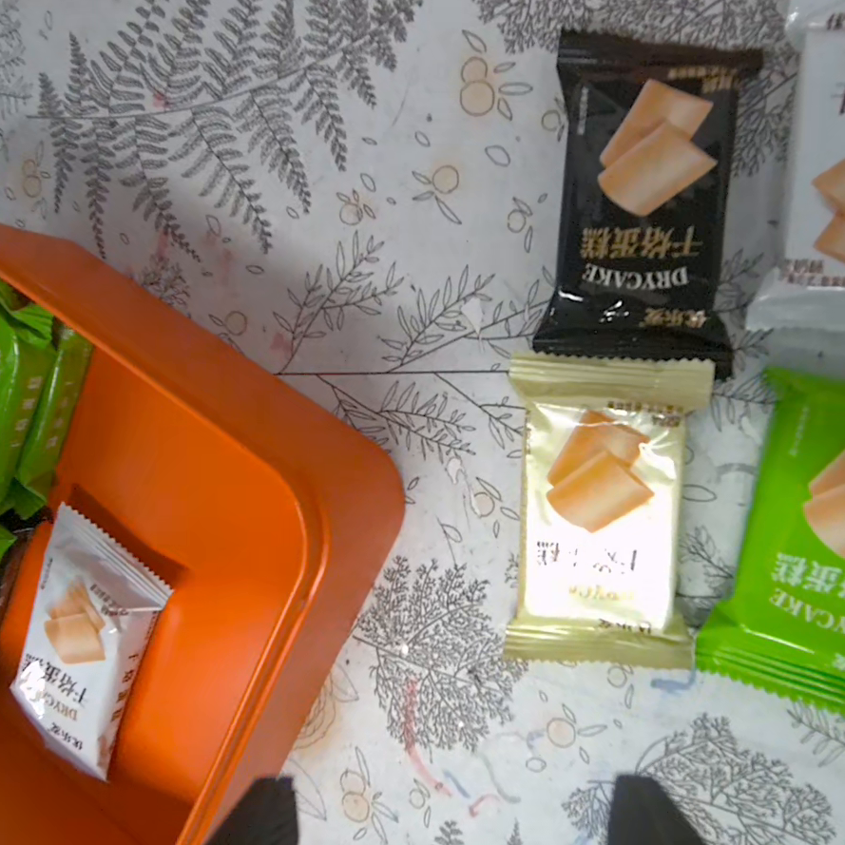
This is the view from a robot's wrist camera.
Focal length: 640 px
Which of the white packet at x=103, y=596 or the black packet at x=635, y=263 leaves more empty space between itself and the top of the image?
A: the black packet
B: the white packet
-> B
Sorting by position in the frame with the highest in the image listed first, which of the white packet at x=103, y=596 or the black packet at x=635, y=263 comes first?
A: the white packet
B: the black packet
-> B
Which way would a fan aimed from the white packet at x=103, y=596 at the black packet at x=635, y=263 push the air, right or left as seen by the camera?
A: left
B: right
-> B
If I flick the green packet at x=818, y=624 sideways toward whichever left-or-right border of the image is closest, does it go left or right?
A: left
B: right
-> B
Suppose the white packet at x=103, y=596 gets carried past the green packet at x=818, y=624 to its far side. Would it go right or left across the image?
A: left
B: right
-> B
